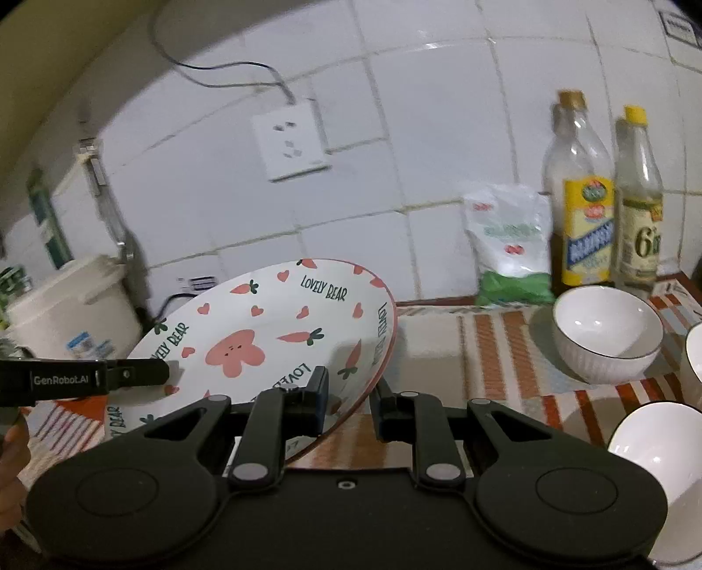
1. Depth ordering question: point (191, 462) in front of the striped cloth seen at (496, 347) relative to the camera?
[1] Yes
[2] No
1
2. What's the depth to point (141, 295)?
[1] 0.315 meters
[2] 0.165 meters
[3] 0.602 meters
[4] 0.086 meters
3
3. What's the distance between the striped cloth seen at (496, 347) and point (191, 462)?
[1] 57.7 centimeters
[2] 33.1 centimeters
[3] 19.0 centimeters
2
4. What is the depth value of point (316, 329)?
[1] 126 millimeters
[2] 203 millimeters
2
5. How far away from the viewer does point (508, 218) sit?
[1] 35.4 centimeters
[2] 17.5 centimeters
1
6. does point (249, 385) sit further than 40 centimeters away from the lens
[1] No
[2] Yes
1
